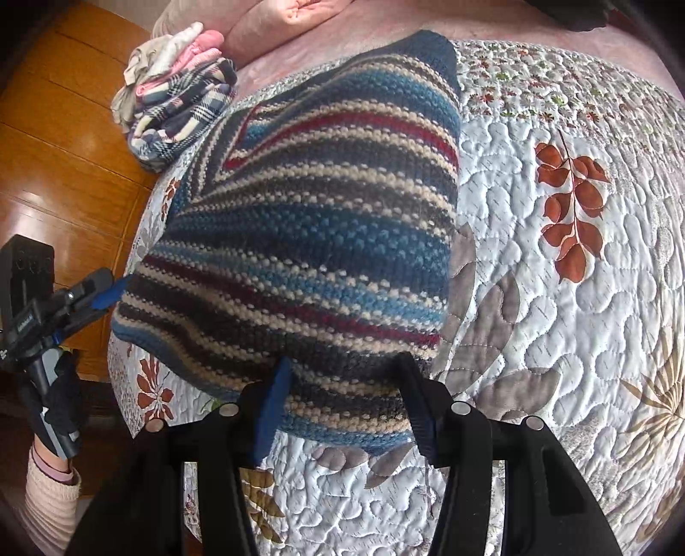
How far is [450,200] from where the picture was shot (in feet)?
0.374

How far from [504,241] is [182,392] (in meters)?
0.355

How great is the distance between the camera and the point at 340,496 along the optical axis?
14.4 cm

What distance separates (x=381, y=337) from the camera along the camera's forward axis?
10.5 cm

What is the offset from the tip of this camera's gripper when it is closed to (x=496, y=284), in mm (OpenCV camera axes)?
(88, -40, 5)

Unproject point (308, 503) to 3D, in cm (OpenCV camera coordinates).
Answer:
(-2.7, 16.5, 15.4)

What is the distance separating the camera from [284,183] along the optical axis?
0.346 ft

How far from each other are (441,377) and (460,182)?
0.126 m

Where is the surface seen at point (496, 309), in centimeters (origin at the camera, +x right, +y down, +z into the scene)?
(8.8, 1.1, 13.1)

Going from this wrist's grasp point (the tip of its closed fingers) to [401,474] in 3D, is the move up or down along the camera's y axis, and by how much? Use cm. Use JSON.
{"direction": "down", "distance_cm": 7.6}

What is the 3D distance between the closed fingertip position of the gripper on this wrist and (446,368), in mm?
60

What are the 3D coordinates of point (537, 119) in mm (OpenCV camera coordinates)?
(149, -132, 127)

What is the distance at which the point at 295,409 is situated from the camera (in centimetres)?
10.7

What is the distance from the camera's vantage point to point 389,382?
0.354ft

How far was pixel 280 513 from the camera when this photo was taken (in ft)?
0.537

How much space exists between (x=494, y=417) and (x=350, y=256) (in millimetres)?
117

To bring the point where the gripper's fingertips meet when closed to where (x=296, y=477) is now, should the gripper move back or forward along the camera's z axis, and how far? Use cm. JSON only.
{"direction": "forward", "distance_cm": 3.4}

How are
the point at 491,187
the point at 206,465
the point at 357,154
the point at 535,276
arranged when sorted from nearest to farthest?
the point at 206,465 < the point at 357,154 < the point at 535,276 < the point at 491,187

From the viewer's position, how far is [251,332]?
0.109 m

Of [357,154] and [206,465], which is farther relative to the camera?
[357,154]

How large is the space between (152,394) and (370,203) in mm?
428

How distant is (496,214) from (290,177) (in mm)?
123

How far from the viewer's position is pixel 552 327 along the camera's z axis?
11.1 cm

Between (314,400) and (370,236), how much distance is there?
7.3 centimetres

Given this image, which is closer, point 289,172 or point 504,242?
point 289,172

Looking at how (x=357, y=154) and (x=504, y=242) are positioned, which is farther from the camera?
(x=504, y=242)

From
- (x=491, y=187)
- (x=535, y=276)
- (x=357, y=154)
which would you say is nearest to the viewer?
(x=357, y=154)
